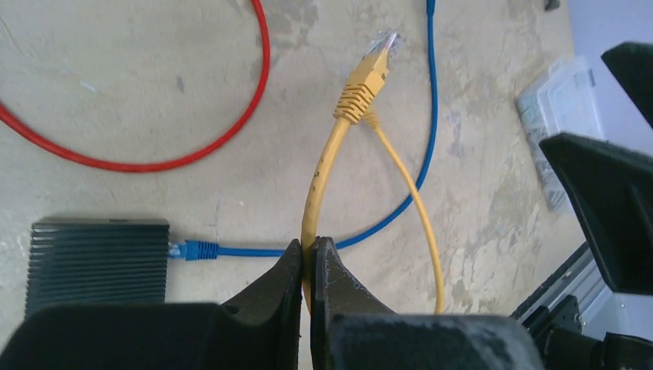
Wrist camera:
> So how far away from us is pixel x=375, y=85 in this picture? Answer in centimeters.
13.1
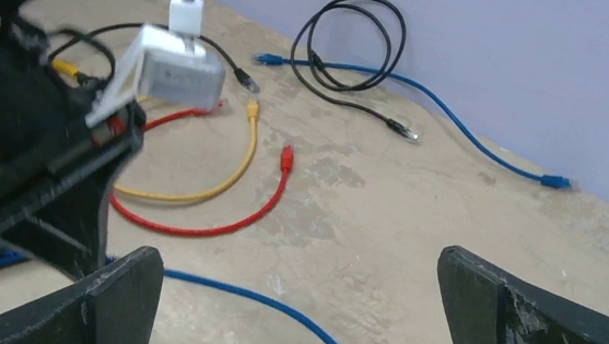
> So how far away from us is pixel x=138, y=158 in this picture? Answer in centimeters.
50.8
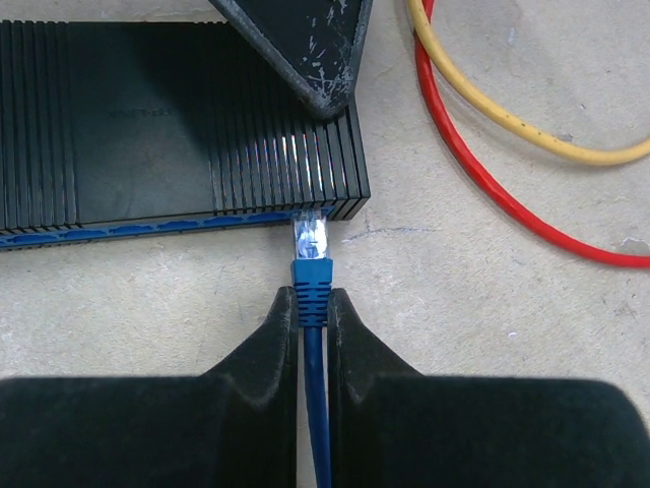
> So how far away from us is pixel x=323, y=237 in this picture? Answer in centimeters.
14.6
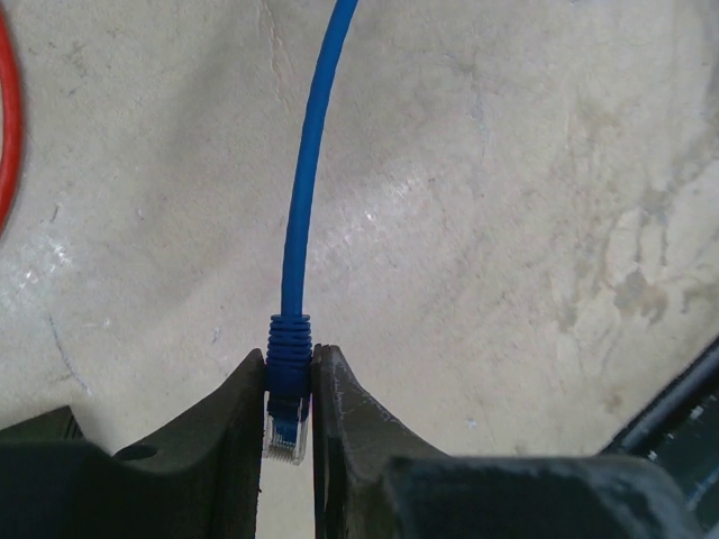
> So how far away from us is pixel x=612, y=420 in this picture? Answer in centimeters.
32.0
